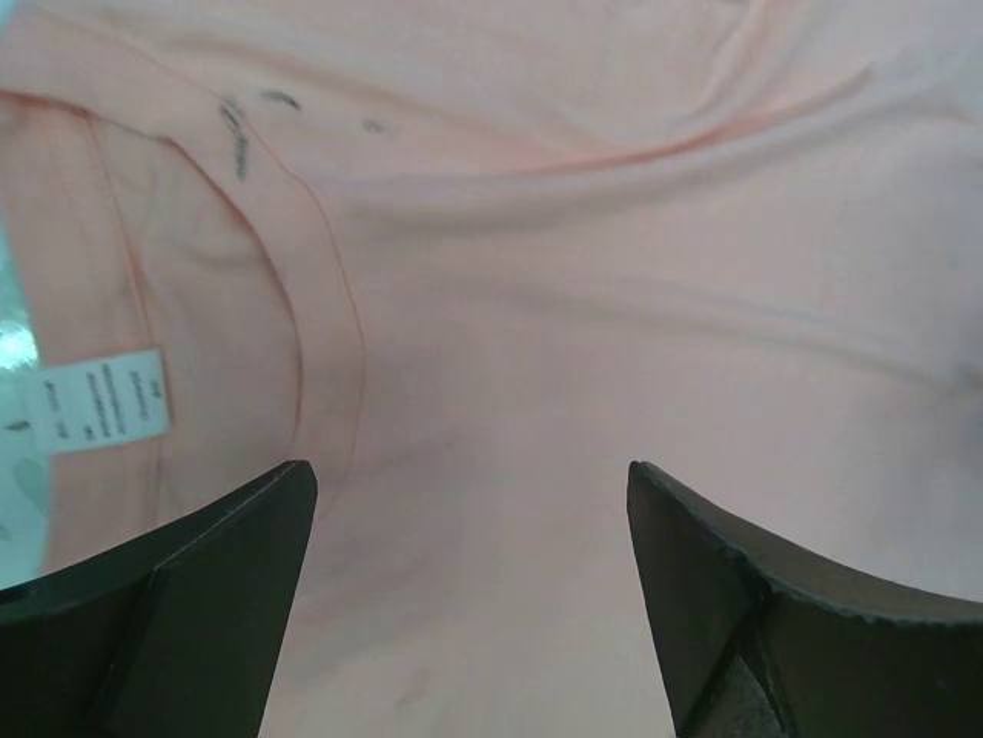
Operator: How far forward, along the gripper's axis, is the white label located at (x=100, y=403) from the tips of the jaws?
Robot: 32 millimeters
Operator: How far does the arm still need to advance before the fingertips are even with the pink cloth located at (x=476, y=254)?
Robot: 101 millimeters
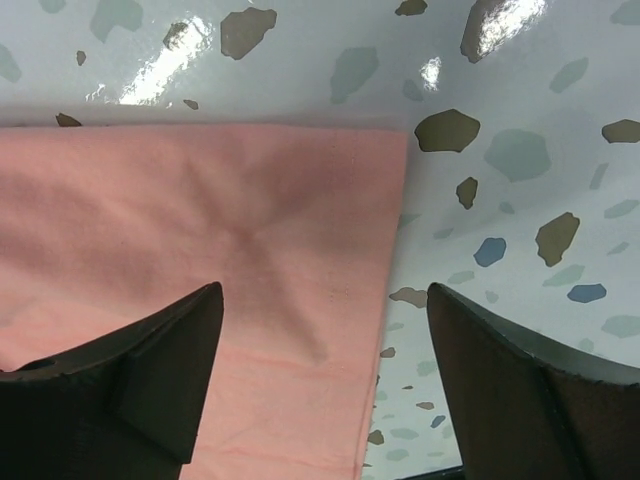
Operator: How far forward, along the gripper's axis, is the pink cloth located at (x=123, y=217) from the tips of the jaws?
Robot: 37 millimeters
